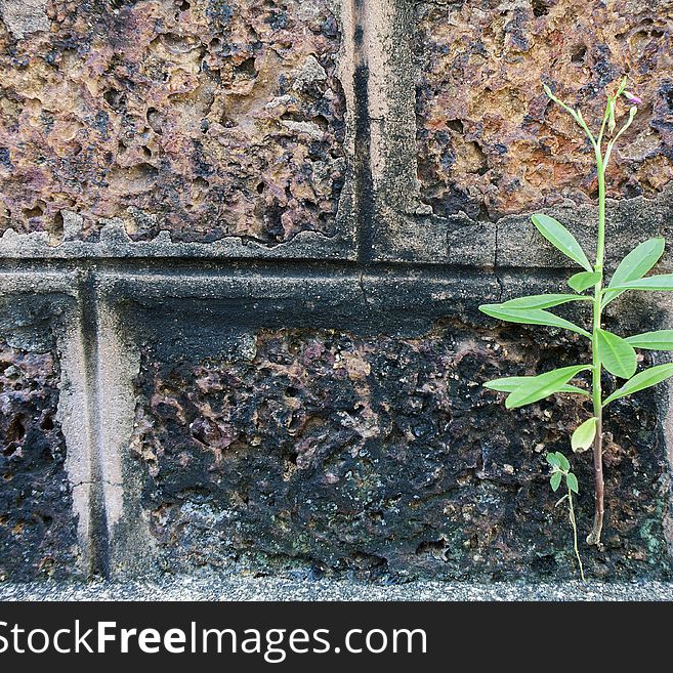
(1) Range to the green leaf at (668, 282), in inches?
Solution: 18.0 inches
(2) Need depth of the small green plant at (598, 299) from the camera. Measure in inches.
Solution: 18.6 inches
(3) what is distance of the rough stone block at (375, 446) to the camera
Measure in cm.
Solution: 53.4 centimetres
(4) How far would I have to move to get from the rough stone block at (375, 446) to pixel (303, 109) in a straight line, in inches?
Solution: 8.7 inches
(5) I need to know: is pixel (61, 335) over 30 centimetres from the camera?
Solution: yep
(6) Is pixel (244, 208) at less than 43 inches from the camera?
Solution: yep
